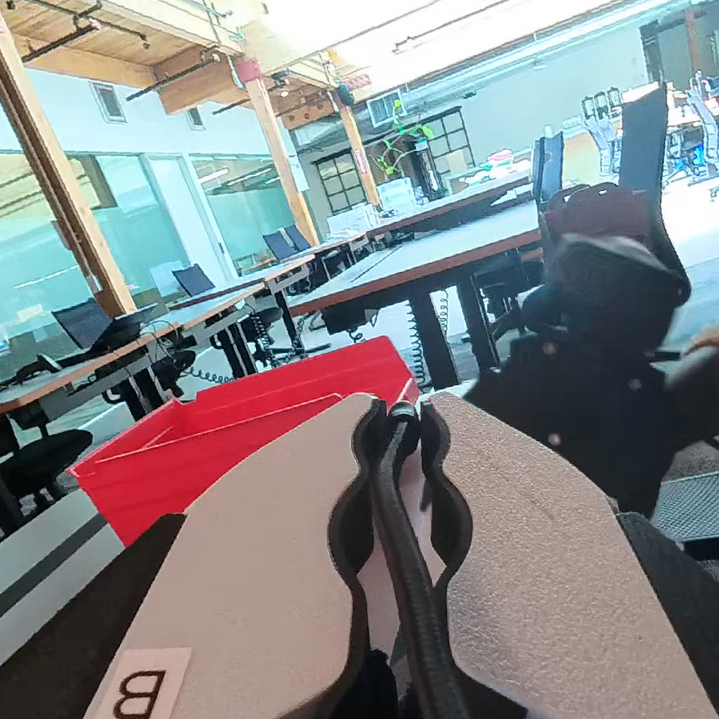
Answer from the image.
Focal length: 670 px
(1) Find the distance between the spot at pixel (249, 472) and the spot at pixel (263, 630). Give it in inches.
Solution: Close to 1.3 in.
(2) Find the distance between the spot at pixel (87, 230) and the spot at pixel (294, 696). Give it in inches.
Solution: Close to 204.6 in.
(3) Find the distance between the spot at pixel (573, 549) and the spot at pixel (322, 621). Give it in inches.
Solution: Close to 1.3 in.
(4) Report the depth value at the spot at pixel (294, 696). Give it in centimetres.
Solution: Maybe 6.6 cm.
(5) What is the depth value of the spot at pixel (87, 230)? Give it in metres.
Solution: Depth: 4.873 m.
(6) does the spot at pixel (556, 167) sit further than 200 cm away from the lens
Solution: Yes
